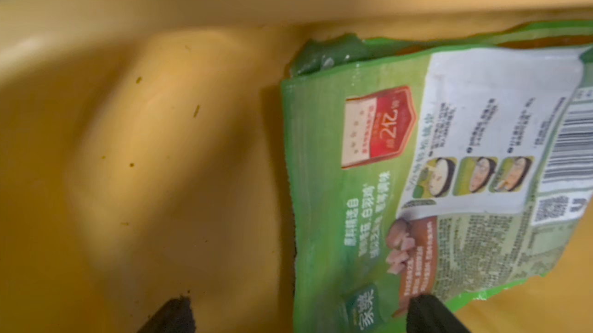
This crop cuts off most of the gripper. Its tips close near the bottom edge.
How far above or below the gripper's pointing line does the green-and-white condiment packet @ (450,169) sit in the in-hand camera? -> Up by 2.3 cm
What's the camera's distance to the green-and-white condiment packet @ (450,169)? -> ~12.5 cm
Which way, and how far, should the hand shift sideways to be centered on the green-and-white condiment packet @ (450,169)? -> Right by 6.2 cm
